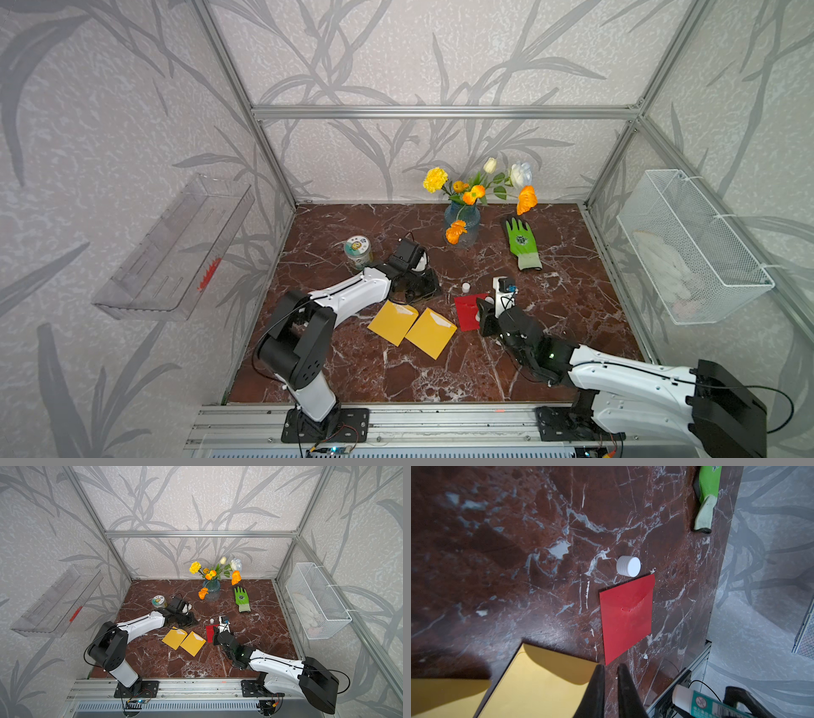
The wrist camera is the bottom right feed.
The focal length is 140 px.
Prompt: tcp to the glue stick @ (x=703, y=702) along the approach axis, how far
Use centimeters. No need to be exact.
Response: 2 centimeters

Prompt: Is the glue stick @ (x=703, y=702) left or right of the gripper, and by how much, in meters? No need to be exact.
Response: right: 0.10 meters

